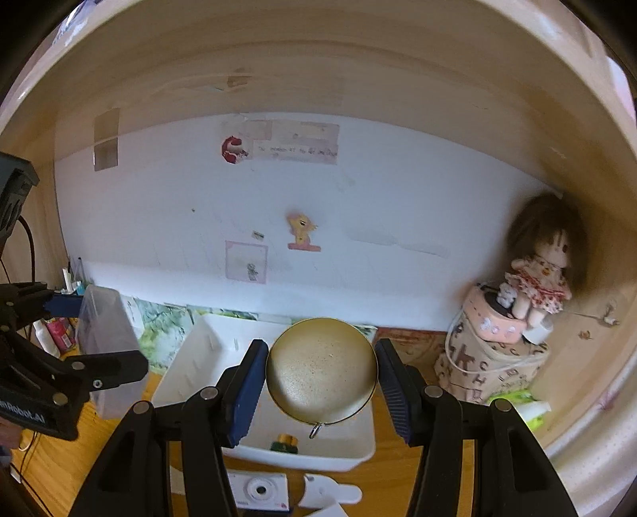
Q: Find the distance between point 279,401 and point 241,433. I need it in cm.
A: 3.1 centimeters
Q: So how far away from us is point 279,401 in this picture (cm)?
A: 10.0 centimeters
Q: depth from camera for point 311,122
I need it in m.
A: 0.280 meters
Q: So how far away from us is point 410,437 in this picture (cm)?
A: 6.3 centimeters
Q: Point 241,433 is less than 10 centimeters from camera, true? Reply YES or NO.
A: YES
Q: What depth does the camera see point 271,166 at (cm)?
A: 31.2 centimeters
